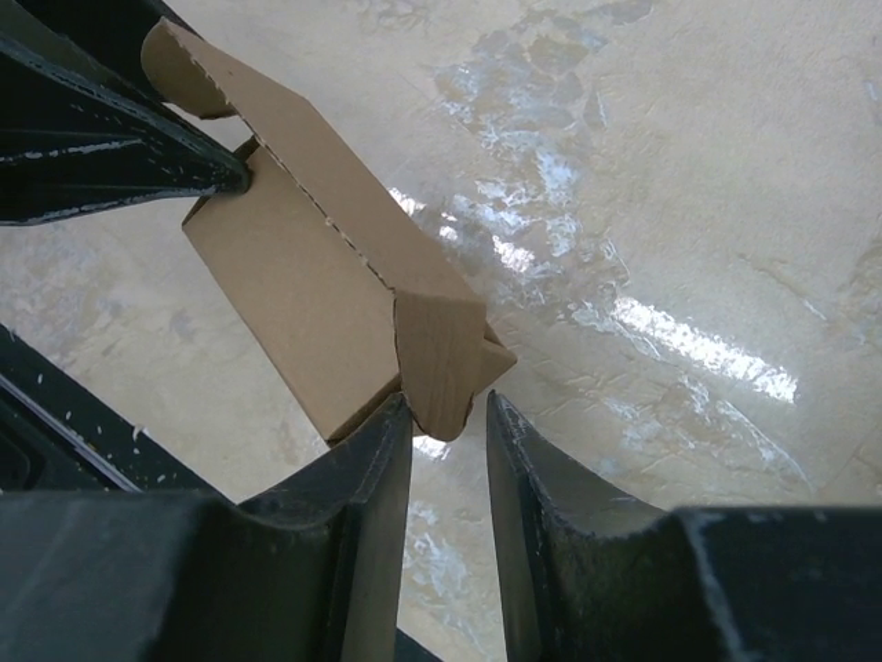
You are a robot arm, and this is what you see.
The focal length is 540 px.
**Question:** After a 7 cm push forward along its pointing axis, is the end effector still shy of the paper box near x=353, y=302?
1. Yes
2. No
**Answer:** 2. No

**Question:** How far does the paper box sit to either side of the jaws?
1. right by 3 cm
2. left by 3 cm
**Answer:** 2. left by 3 cm

